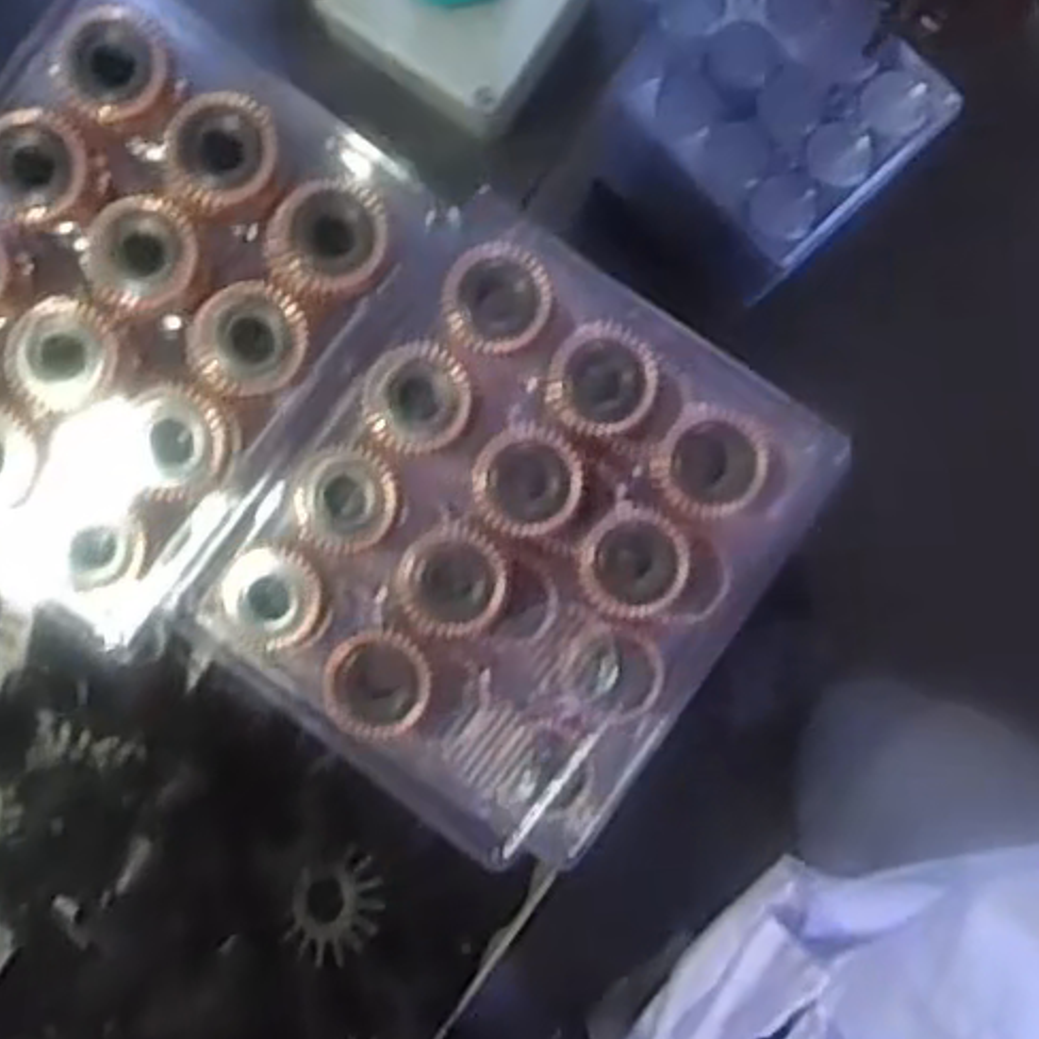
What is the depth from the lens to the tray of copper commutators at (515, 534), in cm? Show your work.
Edges: (661, 311), (348, 761)
Physical span parallel to the image plane: about 20.4 cm
Span in pixels = sqrt((661 - 348)^2 + (761 - 311)^2) = 548 px
Focal length: about 1390 px
Depth = focal length * physical span / span in pixels = 1390 * 20.4 / 548 = 51.7 cm
